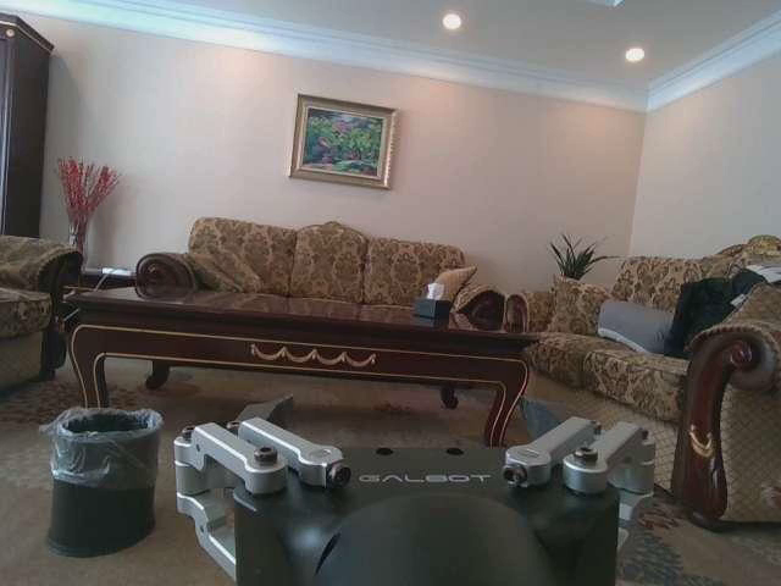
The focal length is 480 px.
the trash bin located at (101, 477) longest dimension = 14 in
